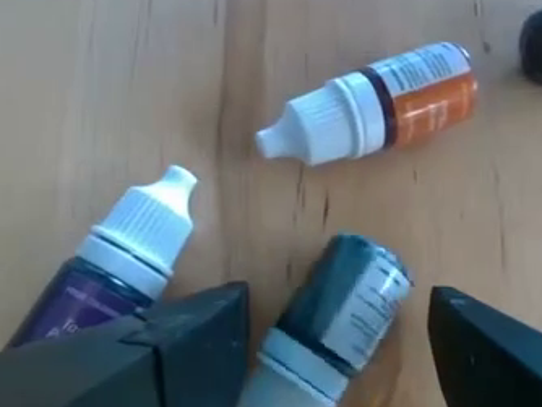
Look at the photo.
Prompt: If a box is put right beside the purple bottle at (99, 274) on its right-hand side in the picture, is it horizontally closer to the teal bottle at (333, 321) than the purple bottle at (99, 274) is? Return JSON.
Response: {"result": "yes"}

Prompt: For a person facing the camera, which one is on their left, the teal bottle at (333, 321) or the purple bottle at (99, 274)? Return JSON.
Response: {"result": "the teal bottle"}

